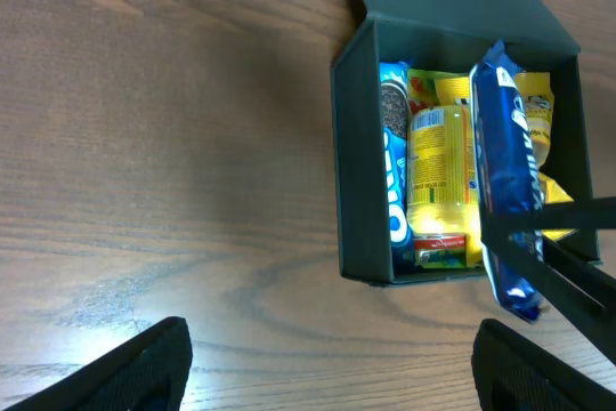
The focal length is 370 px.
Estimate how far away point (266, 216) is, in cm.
29.3
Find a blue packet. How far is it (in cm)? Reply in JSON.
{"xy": [392, 70], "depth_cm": 29.0}
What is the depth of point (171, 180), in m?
0.273
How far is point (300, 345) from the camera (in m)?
0.292
